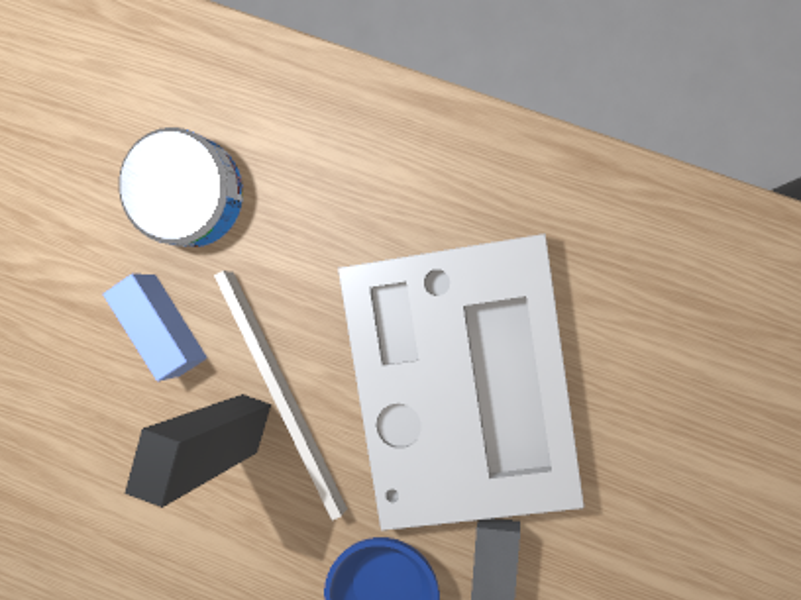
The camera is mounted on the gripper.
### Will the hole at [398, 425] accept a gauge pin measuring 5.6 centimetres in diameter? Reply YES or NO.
NO

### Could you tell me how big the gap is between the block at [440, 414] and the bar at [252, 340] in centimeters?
3.0 centimetres

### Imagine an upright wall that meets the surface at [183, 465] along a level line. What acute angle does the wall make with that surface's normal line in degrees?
89 degrees

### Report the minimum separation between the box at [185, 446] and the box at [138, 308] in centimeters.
4.0 centimetres

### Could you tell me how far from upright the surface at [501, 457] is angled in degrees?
90 degrees

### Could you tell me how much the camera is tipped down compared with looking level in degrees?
79 degrees

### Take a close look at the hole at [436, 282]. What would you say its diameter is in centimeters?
1.9 centimetres

